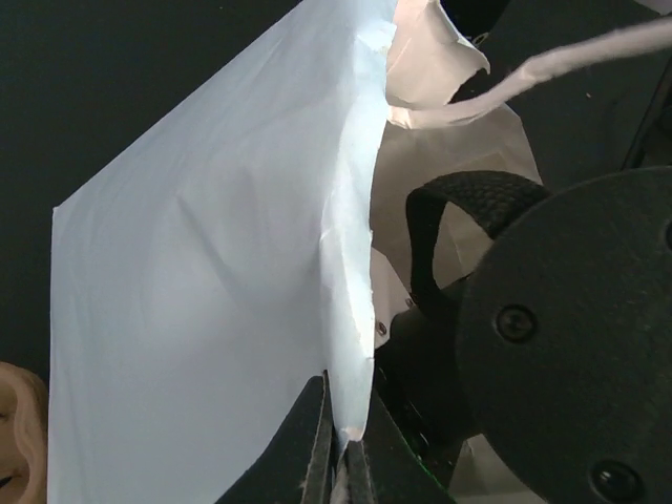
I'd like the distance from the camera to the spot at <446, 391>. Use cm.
Approx. 14.5 centimetres
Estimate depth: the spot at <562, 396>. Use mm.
Approx. 63 millimetres
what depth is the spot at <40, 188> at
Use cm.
Approx. 36.7 centimetres
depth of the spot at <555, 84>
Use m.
Approx. 0.440 metres
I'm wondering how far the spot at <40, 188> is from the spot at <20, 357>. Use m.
Approx. 0.149 metres
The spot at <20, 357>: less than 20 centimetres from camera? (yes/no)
No
